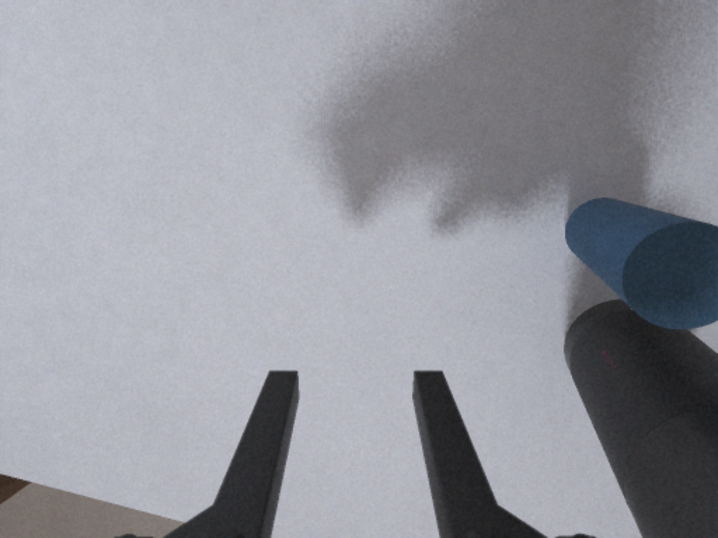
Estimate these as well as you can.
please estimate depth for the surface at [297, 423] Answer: 25.3 cm
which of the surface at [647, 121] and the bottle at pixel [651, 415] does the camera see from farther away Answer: the surface at [647, 121]
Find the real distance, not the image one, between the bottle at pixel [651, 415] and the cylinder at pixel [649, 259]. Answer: 4.3 cm
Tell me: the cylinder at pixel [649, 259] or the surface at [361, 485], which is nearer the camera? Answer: the cylinder at pixel [649, 259]
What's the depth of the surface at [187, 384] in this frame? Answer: 26.8 cm
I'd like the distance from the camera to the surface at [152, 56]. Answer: 22.3 cm
